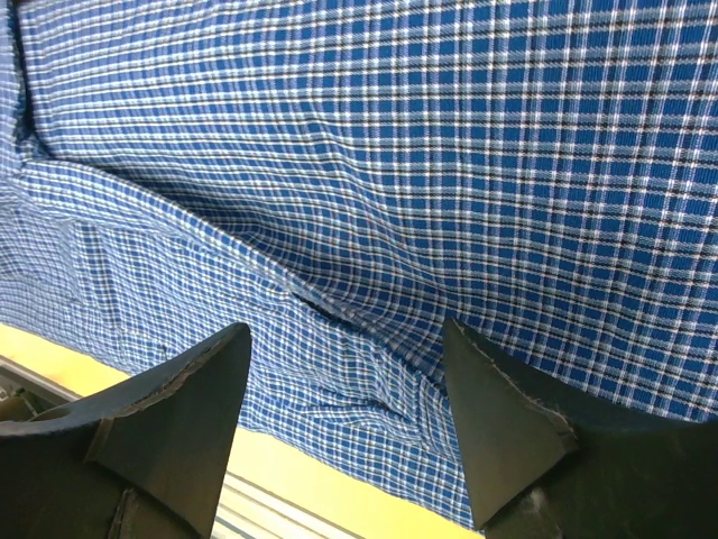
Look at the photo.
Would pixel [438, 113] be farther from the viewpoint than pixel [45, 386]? no
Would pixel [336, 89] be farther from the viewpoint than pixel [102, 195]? no
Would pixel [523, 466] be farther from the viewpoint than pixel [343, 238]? no
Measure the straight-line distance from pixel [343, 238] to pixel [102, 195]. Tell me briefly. Estimated: 128mm.
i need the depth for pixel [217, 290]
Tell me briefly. 228mm from the camera.
